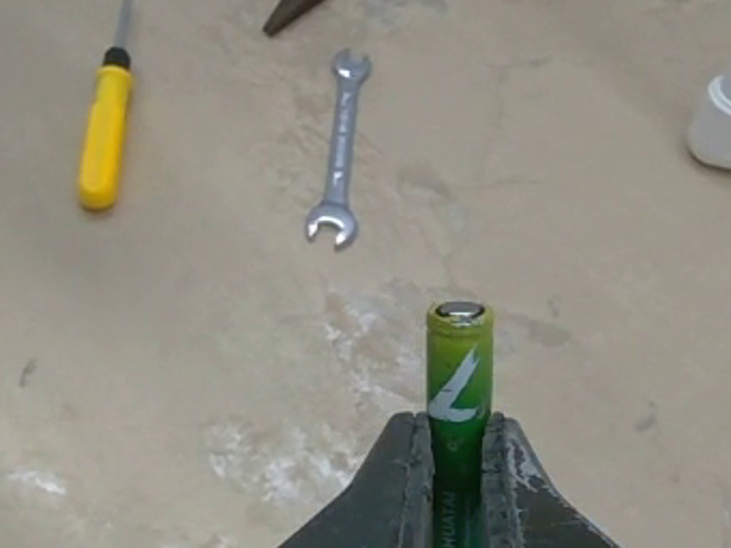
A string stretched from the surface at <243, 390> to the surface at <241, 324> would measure 34 mm.
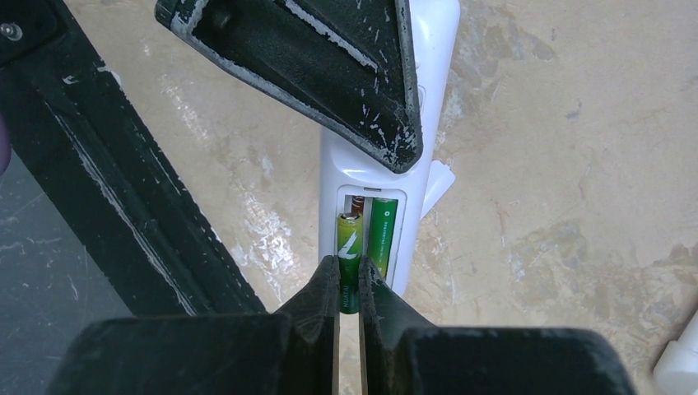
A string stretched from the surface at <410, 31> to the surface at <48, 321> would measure 414 mm.
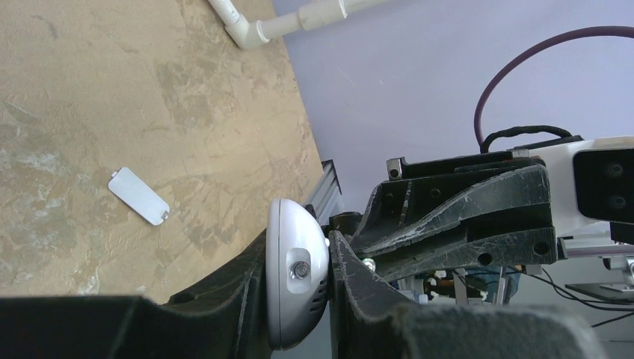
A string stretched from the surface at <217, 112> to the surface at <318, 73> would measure 370 mm.
